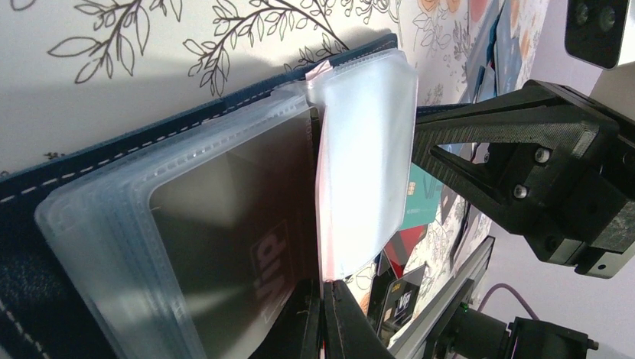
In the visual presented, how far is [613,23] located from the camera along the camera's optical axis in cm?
13.8

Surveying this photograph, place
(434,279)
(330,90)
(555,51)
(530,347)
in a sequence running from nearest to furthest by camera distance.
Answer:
(330,90) < (434,279) < (530,347) < (555,51)

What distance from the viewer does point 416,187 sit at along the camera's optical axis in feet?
0.71

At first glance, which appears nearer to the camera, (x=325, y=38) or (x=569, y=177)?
(x=325, y=38)

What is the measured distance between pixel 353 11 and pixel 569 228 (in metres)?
0.14

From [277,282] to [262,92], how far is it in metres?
0.06

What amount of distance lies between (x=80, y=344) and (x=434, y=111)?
6.73 inches

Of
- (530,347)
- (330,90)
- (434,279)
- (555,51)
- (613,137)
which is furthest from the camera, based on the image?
(555,51)

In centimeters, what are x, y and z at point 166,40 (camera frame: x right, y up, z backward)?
(-3.3, 3.1, -7.2)

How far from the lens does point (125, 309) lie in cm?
7.0

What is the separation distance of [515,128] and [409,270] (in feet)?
0.49

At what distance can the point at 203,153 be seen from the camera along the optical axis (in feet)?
0.24

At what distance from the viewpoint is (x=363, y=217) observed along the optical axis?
142 millimetres

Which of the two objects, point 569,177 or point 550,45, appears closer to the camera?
point 569,177

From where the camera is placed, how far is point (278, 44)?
98 millimetres

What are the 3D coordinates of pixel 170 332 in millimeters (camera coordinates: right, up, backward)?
(-35, -36, -78)

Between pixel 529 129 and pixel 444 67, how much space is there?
8.7cm

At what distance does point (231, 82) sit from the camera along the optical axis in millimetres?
88

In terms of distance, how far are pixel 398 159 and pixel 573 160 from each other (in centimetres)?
7.9

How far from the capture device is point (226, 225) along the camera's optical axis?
0.09 metres

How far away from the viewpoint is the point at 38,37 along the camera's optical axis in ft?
0.18

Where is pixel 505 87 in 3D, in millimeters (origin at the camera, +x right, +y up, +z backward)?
(220, 108, -385)

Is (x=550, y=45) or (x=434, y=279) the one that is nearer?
(x=434, y=279)
